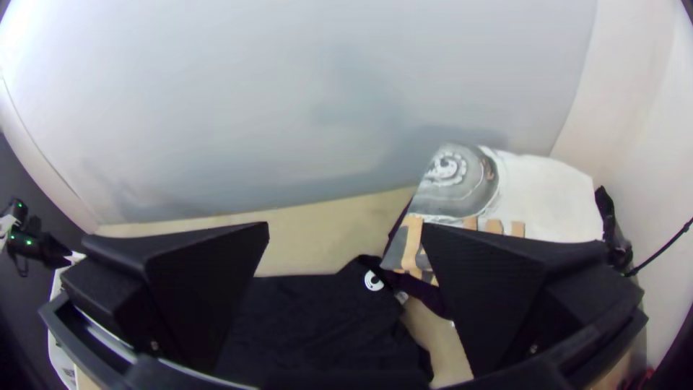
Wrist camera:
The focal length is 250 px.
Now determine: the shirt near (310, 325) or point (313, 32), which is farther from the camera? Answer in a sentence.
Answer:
In this photo, of the shirt near (310, 325) and point (313, 32), the more distant one is point (313, 32).
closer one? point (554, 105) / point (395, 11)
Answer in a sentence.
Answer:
Measured from the camera, the closer of point (554, 105) and point (395, 11) is point (395, 11).
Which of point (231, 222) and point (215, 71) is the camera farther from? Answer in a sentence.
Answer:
Out of point (231, 222) and point (215, 71), the one further from the camera is point (231, 222).
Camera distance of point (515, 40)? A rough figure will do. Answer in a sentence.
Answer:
Point (515, 40) sits 36 centimetres from the camera.
